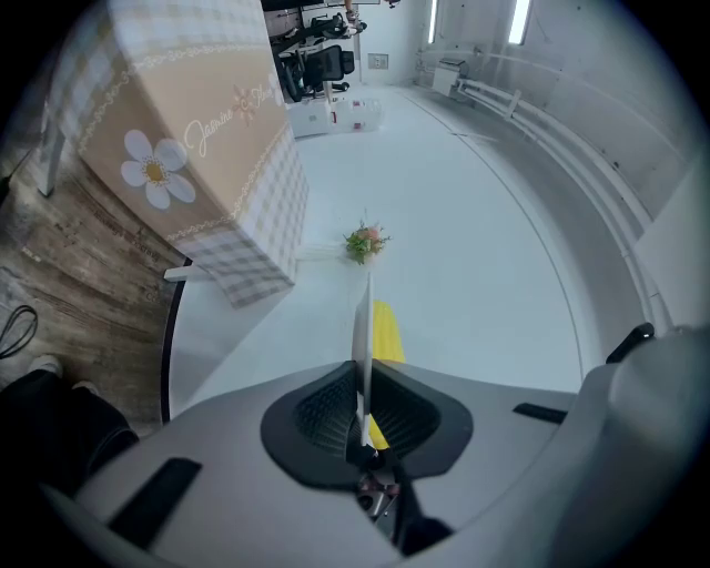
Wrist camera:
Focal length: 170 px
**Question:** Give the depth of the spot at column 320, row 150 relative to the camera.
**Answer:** Approximately 123.4 centimetres

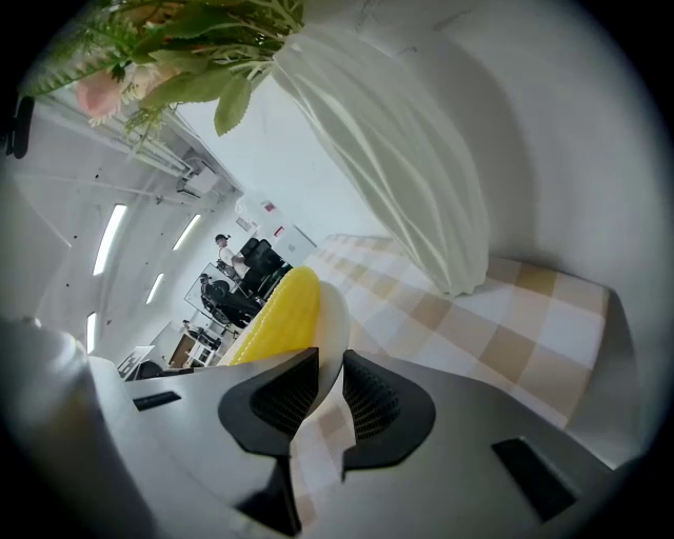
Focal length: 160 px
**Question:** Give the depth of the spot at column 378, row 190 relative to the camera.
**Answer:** Approximately 7.7 centimetres

